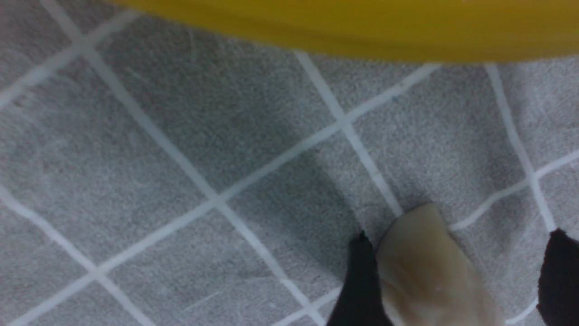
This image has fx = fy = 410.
Question: Measure how far the point at x=524, y=245 and the point at x=201, y=309 are from each other. (in meters)
Answer: around 0.100 m

Question: How much is the distance from the point at x=202, y=295 to the point at x=312, y=152, in meters?
Answer: around 0.052 m

Question: How far is the point at x=459, y=216 located from the point at x=402, y=215, in meters?
Answer: around 0.017 m

Question: What's the camera's distance to the point at x=312, y=152, in meters?
Answer: around 0.106 m

Question: I want to know how far the point at x=524, y=245 is from the camera. (in meters)
Answer: around 0.128 m

